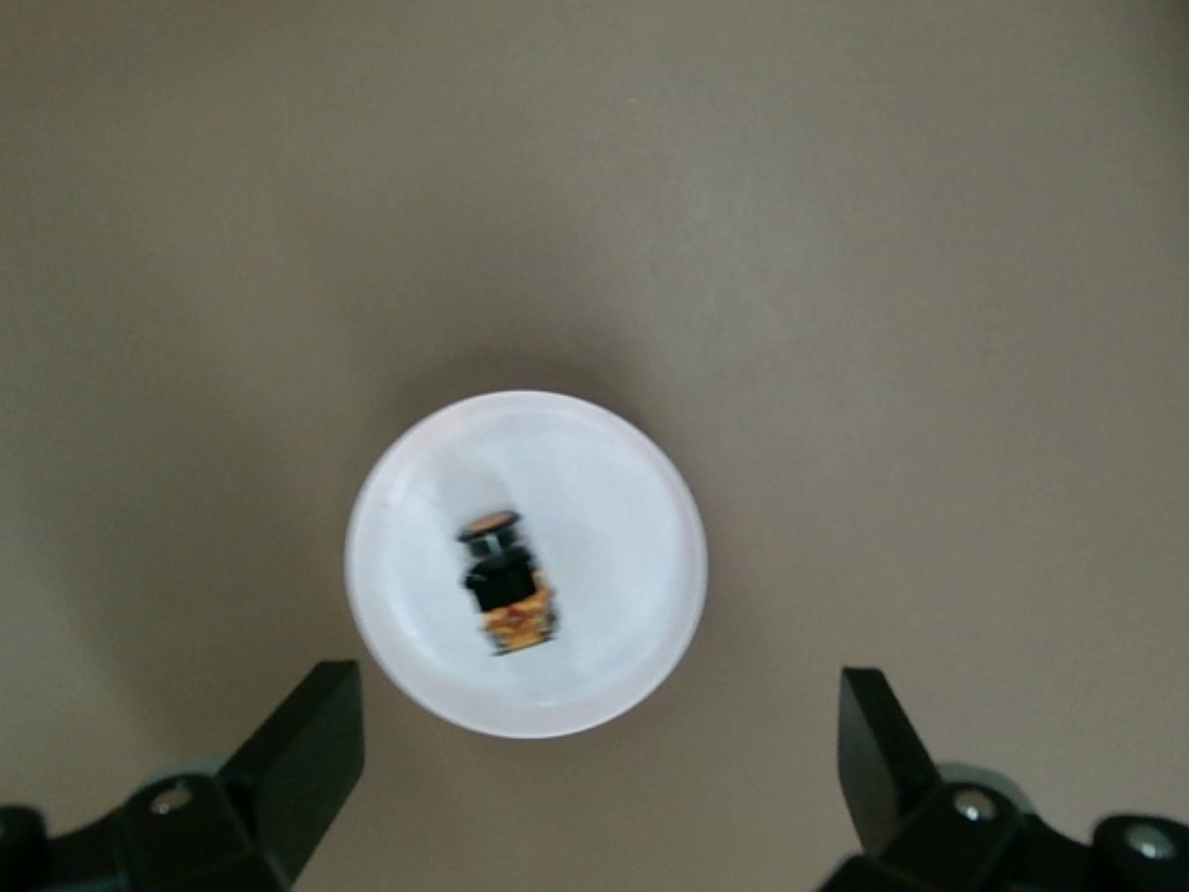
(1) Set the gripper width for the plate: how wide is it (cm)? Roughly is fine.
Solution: 19 centimetres
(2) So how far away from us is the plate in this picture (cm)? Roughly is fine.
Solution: 43 centimetres
